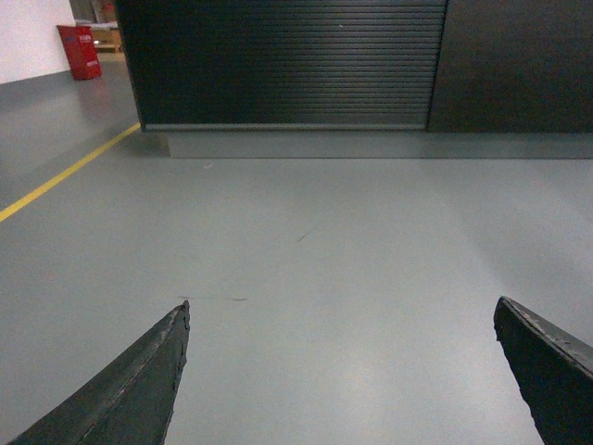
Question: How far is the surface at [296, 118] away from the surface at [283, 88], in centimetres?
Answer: 14 cm

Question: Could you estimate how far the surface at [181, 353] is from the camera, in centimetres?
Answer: 10 cm

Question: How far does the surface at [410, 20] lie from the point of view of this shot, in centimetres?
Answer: 151 cm

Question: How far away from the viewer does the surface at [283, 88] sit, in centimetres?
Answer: 165 cm

